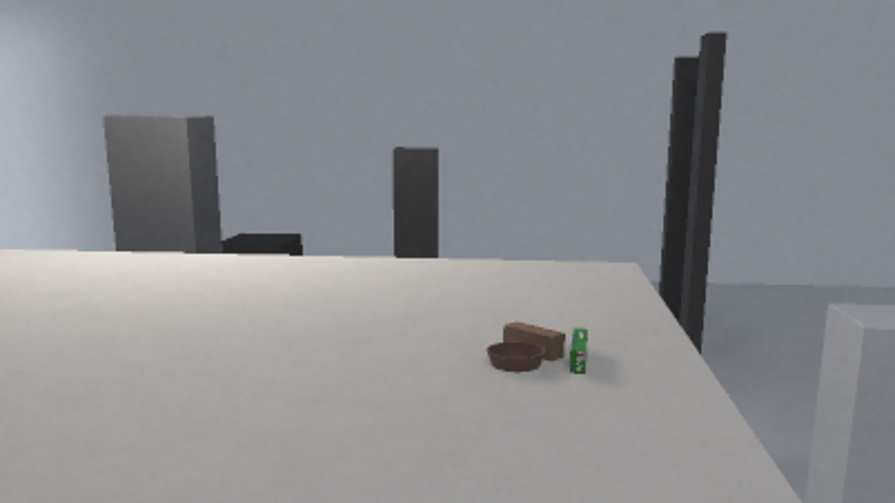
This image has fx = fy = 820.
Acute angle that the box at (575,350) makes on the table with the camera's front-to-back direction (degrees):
10
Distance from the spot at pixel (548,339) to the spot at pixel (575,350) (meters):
0.043
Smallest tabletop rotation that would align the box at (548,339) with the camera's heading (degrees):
43
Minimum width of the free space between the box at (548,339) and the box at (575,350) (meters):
0.007
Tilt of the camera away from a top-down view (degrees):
81
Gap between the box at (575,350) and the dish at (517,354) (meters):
0.023
